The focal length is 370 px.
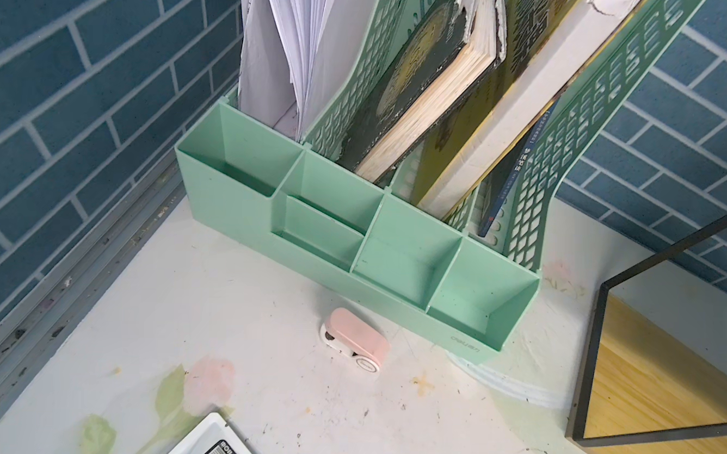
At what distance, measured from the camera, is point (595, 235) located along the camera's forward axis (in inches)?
20.04

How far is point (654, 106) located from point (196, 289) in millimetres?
543

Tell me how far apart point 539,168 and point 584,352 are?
0.218 meters

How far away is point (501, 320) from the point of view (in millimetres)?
359

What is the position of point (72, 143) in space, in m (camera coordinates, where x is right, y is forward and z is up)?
(-0.248, 0.342, 0.064)

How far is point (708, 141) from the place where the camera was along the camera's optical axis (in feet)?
1.409

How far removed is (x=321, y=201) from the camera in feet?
1.225

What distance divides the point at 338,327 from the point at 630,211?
19.17 inches

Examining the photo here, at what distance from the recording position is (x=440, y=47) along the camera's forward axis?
293 millimetres

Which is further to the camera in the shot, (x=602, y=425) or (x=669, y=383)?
(x=669, y=383)

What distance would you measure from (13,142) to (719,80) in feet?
2.141

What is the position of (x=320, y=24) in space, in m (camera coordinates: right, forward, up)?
(-0.029, 0.280, 0.133)

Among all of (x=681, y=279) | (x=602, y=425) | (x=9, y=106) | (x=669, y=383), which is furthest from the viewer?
(x=681, y=279)

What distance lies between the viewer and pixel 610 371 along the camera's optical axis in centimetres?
38.5

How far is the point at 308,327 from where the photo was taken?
34.4 centimetres

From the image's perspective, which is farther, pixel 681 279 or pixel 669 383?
pixel 681 279

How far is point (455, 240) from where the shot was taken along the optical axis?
0.337 m

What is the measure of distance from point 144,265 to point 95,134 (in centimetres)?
12.1

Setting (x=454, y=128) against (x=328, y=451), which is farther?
(x=454, y=128)

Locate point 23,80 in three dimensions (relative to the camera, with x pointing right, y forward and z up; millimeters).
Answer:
(-235, 285, 94)

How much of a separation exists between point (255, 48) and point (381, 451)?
34.0 centimetres

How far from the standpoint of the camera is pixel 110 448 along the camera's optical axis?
265 mm

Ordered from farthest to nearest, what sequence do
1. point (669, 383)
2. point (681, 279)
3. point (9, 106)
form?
point (681, 279) → point (669, 383) → point (9, 106)
